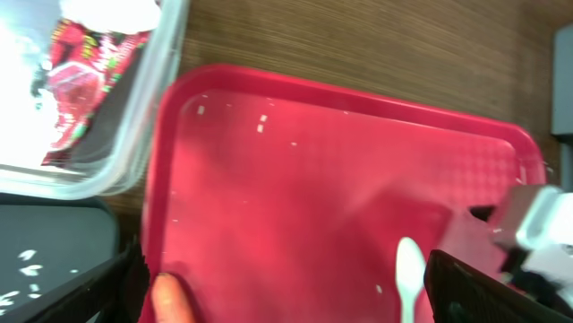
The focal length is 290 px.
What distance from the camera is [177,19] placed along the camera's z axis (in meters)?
0.124

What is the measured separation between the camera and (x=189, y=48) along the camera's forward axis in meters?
0.234

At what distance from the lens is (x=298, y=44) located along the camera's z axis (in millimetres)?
268

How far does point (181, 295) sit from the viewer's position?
0.190 meters

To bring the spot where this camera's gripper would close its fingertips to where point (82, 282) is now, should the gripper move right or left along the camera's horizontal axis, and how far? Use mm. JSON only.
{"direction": "left", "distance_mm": 49}

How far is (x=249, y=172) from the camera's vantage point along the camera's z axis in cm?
23.2

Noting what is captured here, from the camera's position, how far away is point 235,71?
22.6 centimetres

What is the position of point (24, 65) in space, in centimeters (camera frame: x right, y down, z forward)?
(-17.3, -6.4, 19.0)

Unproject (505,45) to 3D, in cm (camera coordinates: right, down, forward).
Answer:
(27.9, -15.0, 36.6)

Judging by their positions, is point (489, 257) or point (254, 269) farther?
point (489, 257)

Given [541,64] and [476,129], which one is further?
[541,64]

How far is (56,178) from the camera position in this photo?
18.2cm

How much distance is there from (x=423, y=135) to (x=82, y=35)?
0.989ft

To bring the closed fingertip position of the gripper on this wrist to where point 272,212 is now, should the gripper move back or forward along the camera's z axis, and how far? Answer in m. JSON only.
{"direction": "forward", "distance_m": 0.138}

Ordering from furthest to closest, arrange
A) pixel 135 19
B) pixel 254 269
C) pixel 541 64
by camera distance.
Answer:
1. pixel 541 64
2. pixel 254 269
3. pixel 135 19

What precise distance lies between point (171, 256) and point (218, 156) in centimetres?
7.9

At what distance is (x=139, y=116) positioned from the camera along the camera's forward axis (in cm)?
11.3

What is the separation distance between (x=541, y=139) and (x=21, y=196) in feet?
1.715

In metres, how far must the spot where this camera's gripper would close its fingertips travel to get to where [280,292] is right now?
0.147

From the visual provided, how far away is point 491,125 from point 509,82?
3.51 inches

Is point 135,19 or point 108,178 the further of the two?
point 135,19

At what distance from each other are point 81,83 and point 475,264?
38.0 centimetres

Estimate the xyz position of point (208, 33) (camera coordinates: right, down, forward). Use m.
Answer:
(-0.066, -0.108, 0.241)

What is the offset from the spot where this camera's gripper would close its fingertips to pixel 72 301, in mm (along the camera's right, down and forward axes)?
(-47, -3, -31)

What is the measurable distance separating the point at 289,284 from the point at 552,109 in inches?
16.18

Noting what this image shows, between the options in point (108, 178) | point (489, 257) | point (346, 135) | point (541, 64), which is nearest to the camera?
point (108, 178)

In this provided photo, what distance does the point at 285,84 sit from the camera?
240 mm
